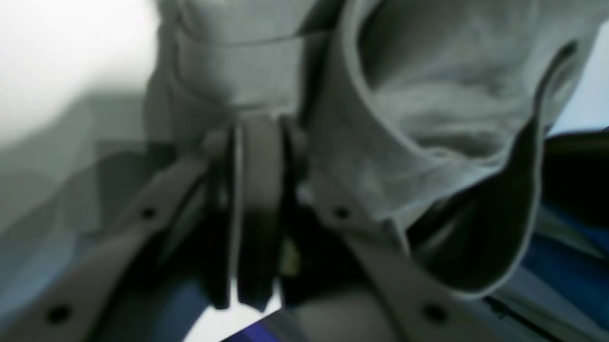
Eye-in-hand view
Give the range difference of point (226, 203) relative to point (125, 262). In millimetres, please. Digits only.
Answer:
23
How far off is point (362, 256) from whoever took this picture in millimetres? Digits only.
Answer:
78
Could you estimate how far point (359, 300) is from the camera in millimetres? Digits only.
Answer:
76
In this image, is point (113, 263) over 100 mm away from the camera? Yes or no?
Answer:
No
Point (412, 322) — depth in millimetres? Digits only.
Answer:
66
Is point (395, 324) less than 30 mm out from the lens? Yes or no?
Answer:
No
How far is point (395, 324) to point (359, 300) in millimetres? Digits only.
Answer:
10
